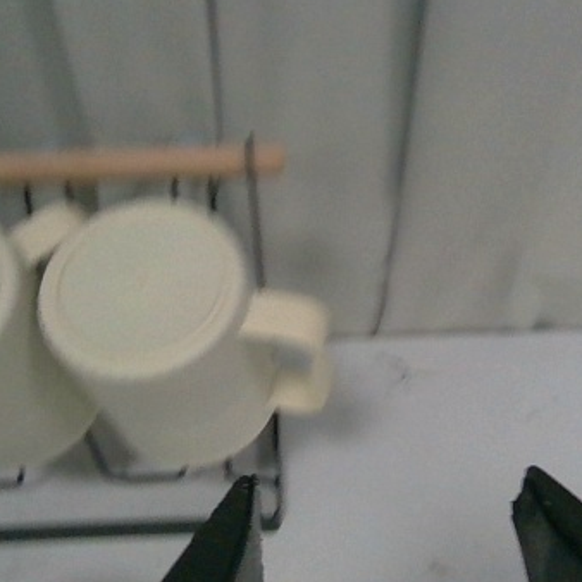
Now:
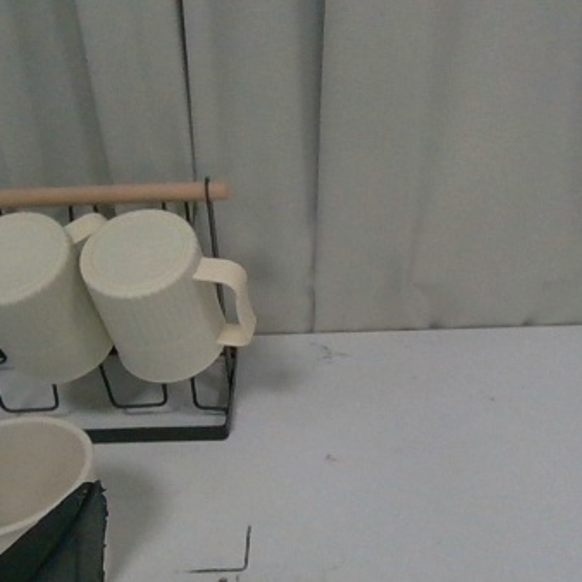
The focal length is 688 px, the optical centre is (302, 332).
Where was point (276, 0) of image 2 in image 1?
out of view
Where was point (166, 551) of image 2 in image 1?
out of view
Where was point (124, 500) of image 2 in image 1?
out of view
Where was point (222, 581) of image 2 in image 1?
out of view
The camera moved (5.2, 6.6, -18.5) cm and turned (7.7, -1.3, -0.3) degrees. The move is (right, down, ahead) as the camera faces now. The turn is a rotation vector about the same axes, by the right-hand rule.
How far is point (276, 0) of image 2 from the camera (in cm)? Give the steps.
In image 1: out of view, so can't triangulate
Depth by eye ≈ 46.5 cm
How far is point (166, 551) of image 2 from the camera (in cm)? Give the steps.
In image 1: out of view, so can't triangulate
Depth by eye ≈ 42.5 cm
